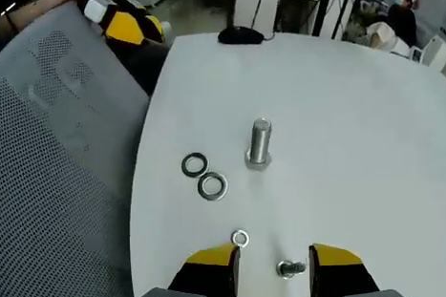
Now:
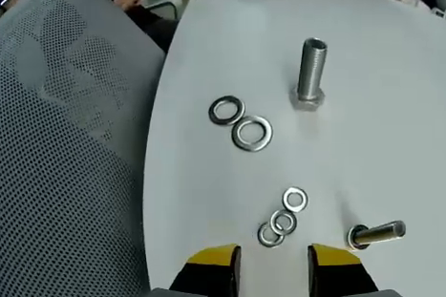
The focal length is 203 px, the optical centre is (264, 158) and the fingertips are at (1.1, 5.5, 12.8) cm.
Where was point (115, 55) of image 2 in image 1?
[105, 97]
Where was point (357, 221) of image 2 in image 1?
[286, 257]
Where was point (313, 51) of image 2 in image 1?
[260, 132]
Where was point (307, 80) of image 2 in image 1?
[257, 150]
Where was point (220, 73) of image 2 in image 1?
[195, 125]
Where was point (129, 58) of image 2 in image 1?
[117, 101]
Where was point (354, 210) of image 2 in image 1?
[285, 249]
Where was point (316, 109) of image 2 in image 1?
[264, 169]
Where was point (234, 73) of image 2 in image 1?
[204, 129]
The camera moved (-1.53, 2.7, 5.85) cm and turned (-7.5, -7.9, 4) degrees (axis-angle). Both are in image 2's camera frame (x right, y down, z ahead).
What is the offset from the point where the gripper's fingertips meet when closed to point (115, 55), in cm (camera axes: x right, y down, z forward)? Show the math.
Same point in image 1: (105, 97)
Lens distortion: too large to triangulate
Depth ≈ 16.8 cm
Right of the camera ≈ -17.8 cm
Down from the camera ≈ -12.2 cm
Offset = (right, down, depth) - fingertips = (-17.8, -12.2, 16.8) - (1.1, 5.5, 12.8) = (-18.9, -17.7, 4.0) cm
Would closing now pinch that exact spot? no
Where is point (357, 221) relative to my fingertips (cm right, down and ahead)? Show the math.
Same point in image 1: (286, 257)
Lens distortion: too large to triangulate
Depth ≈ 14.2 cm
Right of the camera ≈ 7.3 cm
Down from the camera ≈ 4.9 cm
Offset = (right, down, depth) - fingertips = (7.3, 4.9, 14.2) - (1.1, 5.5, 12.8) = (6.2, -0.6, 1.4) cm
Would closing now pinch that exact spot? no
